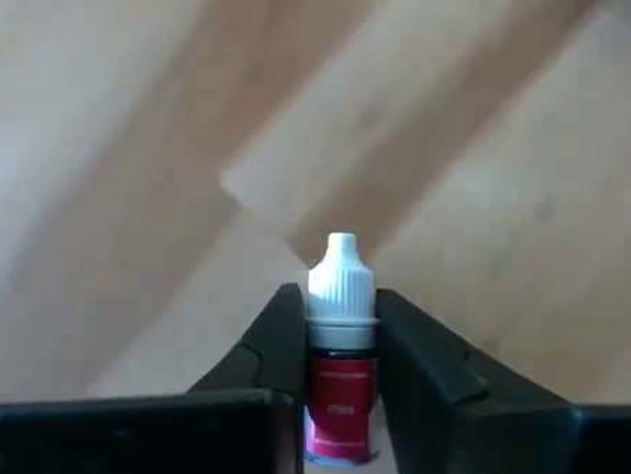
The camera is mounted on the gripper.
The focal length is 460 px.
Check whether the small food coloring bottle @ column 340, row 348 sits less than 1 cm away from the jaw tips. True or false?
false
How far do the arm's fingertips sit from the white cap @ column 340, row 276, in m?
approximately 0.020 m
